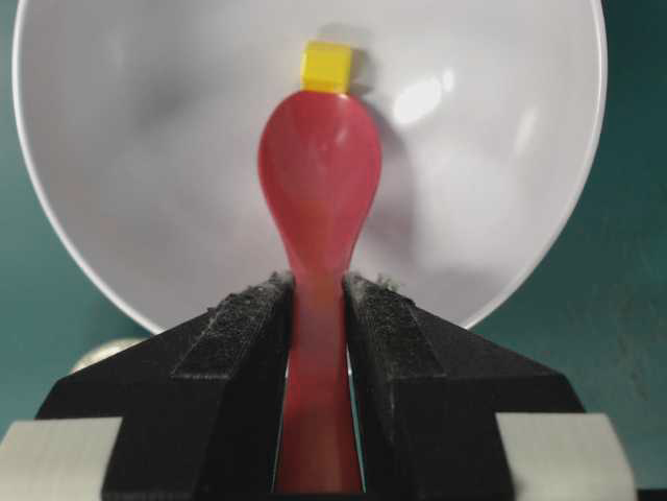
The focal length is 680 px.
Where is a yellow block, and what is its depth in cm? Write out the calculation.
Position in the image: (326, 65)
Edges: (301, 64), (350, 70)
Span in the image = sqrt((350 - 301)**2 + (70 - 64)**2) = 49 px
True span ~ 1.5 cm
Depth = focal length * true span / span in the image = 680 * 1.5 / 49 = 20.8 cm
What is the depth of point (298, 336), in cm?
15.8
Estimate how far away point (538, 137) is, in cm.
18.7
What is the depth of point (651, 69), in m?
0.22
